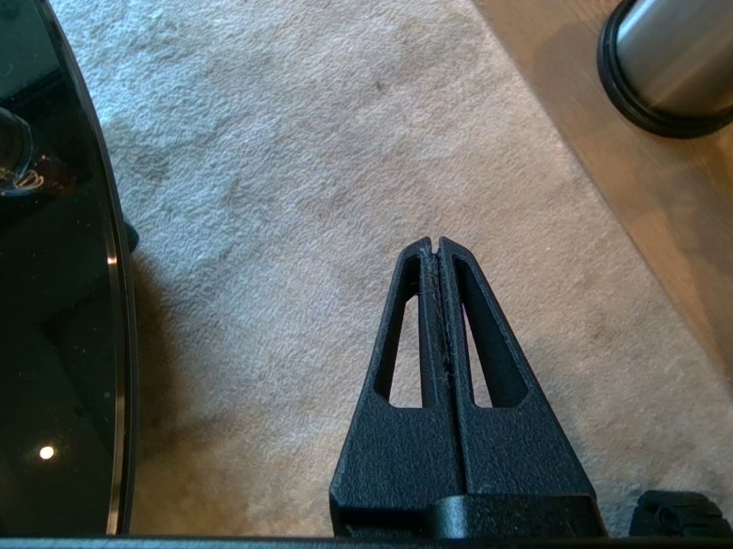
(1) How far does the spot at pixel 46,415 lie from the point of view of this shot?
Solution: 22.8 centimetres.
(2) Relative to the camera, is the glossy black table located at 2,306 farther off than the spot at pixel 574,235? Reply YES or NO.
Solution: NO.
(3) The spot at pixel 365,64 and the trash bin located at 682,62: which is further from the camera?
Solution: The spot at pixel 365,64.
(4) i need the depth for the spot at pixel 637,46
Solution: 63.3 centimetres.
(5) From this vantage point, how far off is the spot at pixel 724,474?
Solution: 61.8 centimetres.
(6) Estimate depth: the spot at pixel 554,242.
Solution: 66.6 centimetres.
